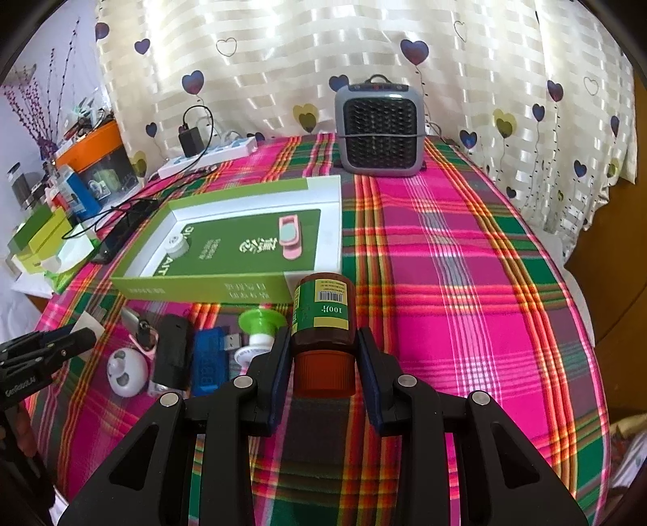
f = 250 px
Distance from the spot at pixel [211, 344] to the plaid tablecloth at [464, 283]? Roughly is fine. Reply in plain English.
The 3D distance between the plaid tablecloth at [464, 283] and the spot at pixel [211, 344] comes to 202 millimeters.

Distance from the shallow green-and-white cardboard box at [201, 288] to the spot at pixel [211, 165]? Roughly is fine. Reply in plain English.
The 3D distance between the spot at pixel [211, 165] and the shallow green-and-white cardboard box at [201, 288] comes to 406 millimeters.

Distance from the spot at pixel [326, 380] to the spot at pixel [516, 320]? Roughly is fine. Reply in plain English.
The 3D distance between the spot at pixel [516, 320] and the spot at pixel [326, 380] comes to 162 millimeters.

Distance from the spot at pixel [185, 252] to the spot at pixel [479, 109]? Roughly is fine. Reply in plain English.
The 3D distance between the spot at pixel [479, 109] and the spot at pixel [185, 252] comes to 633 millimeters.

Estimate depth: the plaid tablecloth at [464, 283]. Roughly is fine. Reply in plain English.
The plaid tablecloth at [464, 283] has a depth from the camera of 183 millimeters.

